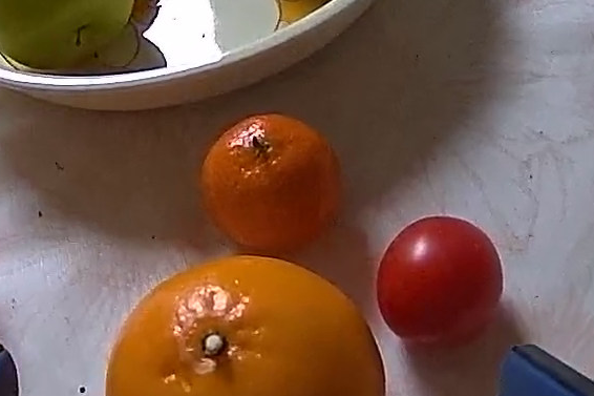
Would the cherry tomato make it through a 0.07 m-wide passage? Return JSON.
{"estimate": true}
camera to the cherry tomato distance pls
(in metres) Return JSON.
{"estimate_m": 0.179}
